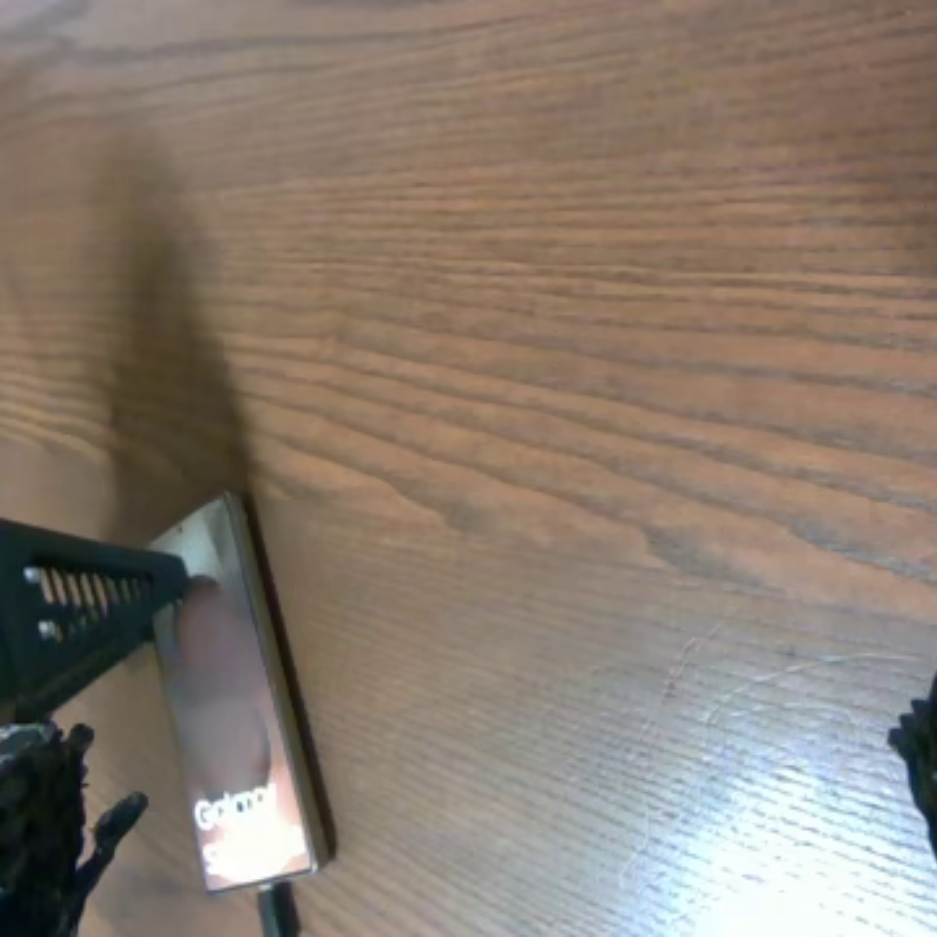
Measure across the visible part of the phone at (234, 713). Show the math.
Physical size ~ 15.8 cm
Endpoints: (193, 517), (270, 882)
Size in pixels = sqrt((270 - 193)**2 + (882 - 517)**2) = 373 px
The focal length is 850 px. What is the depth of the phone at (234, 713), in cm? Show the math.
Depth = focal length * physical size / size in pixels = 850 * 15.8 / 373 = 36.0 cm
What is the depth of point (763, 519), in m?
0.25
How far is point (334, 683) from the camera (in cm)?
34.3
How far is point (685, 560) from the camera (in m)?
0.26
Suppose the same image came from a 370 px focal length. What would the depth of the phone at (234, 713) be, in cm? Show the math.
Depth = focal length * physical size / size in pixels = 370 * 15.8 / 373 = 15.7 cm
